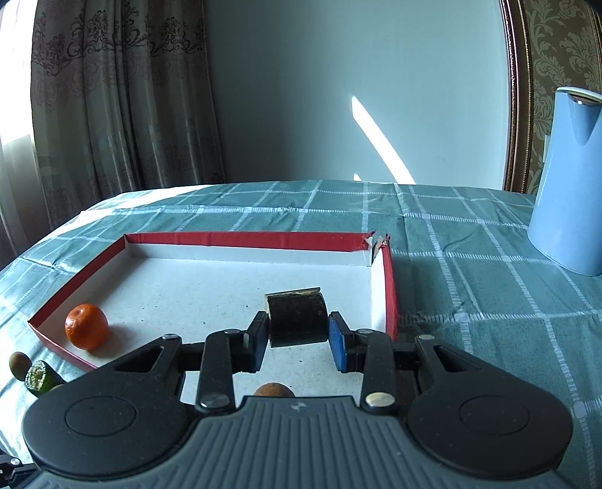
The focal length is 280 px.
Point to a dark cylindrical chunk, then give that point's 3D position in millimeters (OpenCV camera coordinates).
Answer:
(296,318), at (-1, 31, 128)

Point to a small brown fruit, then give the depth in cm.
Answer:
(274, 389), 14.4 cm

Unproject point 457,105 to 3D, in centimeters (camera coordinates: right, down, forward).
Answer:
(52.5, -47.7, 72.7)

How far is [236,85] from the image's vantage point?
1.079 meters

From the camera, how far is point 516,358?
155 mm

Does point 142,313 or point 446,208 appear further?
point 446,208

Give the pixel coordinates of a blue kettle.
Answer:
(572, 203)

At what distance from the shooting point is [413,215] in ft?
1.248

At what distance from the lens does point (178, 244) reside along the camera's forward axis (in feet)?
1.029

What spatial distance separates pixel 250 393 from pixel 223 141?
1.291 m

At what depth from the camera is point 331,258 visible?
28.2 centimetres

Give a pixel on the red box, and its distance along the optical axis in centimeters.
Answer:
(241,240), 29.7 centimeters

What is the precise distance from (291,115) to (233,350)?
1119 mm

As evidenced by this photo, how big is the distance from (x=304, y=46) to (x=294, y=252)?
3.216ft

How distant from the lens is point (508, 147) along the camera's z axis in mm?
629

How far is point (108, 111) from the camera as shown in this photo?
712 millimetres

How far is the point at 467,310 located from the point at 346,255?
13.0 cm

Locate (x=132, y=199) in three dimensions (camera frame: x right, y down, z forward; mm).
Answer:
(-406, -124, 601)

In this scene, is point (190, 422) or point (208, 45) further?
point (208, 45)

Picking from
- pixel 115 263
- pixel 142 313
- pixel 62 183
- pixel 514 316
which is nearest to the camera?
pixel 514 316

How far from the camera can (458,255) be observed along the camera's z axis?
286mm
